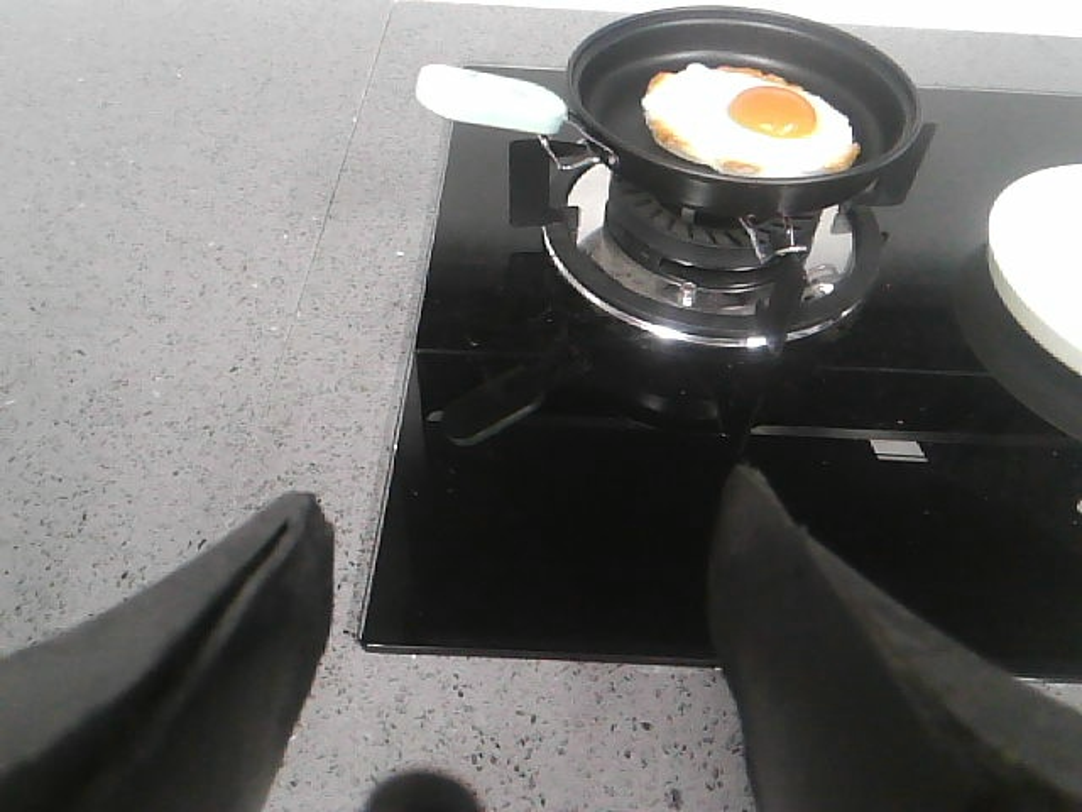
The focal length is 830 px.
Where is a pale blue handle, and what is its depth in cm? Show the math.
Location: (470, 97)
Opposite edges: (415, 86), (566, 116)
Size in pixels = sqrt((566 - 415)**2 + (116 - 86)**2) = 154 px
Physical size ~ 6.3 cm
Distance = focal length * physical size / size in pixels = 830 * 6.3 / 154 = 34.0 cm
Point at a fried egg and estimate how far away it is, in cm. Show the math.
Location: (746, 122)
Opposite edges: (645, 112), (850, 131)
Size in pixels = sqrt((850 - 645)**2 + (131 - 112)**2) = 206 px
Physical size ~ 9.8 cm
Distance = focal length * physical size / size in pixels = 830 * 9.8 / 206 = 39.5 cm
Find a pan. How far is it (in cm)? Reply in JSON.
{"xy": [820, 58], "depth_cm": 43.4}
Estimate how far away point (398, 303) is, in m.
0.41
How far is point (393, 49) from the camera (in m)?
0.59
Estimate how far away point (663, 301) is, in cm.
40.1
